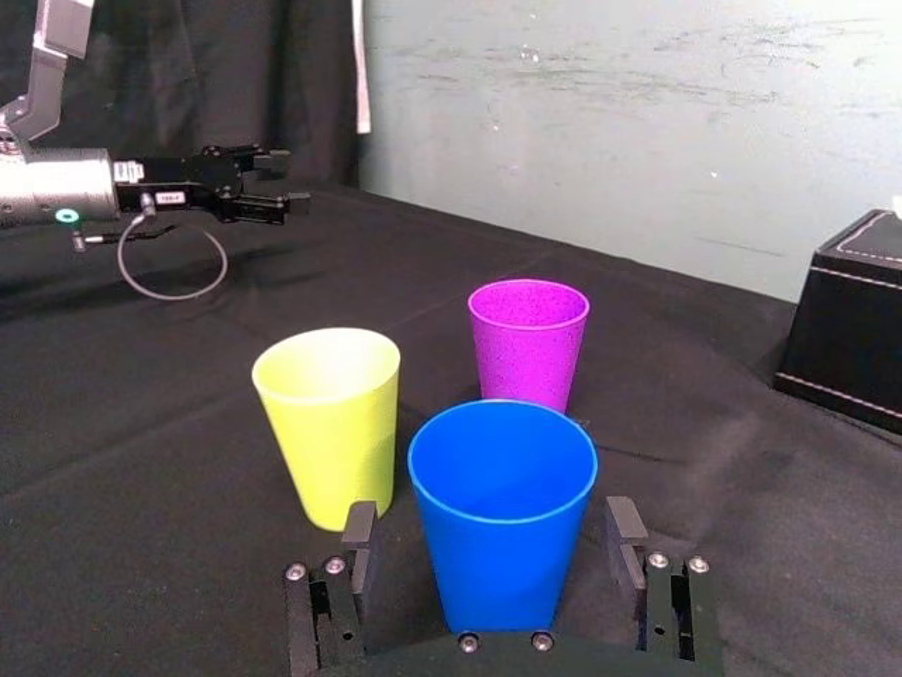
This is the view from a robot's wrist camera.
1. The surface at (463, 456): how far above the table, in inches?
2.4 in
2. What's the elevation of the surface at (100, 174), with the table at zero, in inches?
4.7 in
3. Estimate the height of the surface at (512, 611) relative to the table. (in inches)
1.4 in
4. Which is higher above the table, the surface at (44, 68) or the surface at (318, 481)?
the surface at (44, 68)
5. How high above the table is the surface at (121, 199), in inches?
3.9 in
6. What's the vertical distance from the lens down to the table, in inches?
8.0 in
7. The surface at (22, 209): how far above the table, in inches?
4.0 in
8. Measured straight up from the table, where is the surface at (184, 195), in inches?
3.8 in
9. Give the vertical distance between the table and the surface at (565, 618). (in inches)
0.0 in
